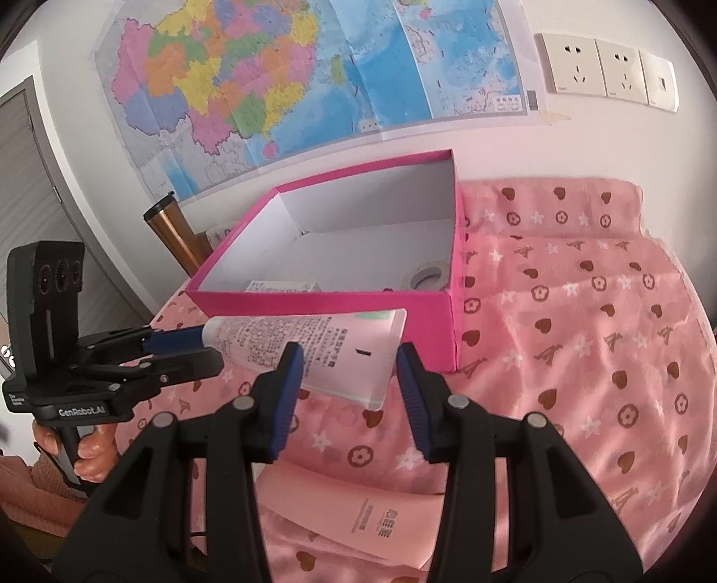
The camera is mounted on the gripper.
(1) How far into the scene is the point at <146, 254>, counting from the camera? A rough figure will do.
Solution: 93 centimetres.
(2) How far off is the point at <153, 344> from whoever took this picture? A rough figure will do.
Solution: That's 17 centimetres.
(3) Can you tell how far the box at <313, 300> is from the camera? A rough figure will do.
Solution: Roughly 20 centimetres from the viewpoint.
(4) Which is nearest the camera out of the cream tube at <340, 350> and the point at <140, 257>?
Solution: The cream tube at <340, 350>, it seems.
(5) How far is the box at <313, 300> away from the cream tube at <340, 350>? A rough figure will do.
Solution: Roughly 8 centimetres in a straight line.
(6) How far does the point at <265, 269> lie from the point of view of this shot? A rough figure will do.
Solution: Close to 42 centimetres.
